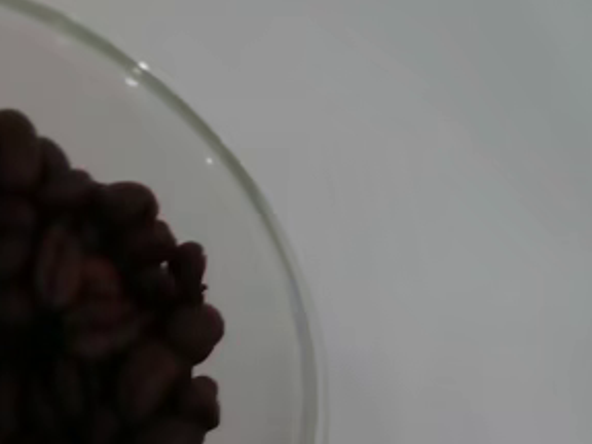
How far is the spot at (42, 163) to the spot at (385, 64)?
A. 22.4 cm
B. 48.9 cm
A.
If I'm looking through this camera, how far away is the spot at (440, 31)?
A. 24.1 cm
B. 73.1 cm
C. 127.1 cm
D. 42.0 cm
D.
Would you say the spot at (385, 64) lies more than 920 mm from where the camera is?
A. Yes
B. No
B.
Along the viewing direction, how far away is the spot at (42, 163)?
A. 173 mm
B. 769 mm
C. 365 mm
A.
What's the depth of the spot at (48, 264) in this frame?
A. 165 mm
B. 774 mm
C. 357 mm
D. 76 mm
A.
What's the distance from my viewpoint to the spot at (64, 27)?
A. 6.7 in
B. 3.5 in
A.
